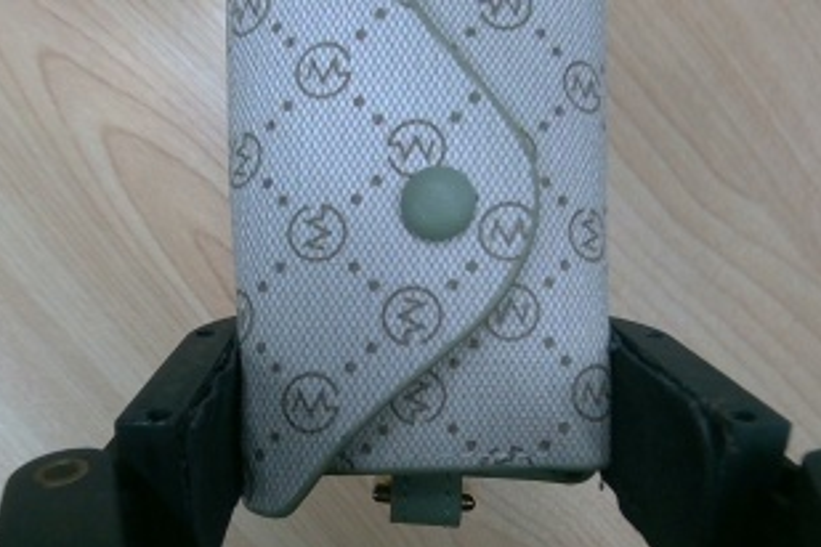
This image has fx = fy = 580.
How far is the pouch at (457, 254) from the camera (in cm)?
8.5
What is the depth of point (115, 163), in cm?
16.3
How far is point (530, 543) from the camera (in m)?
0.16
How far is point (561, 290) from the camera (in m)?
0.08
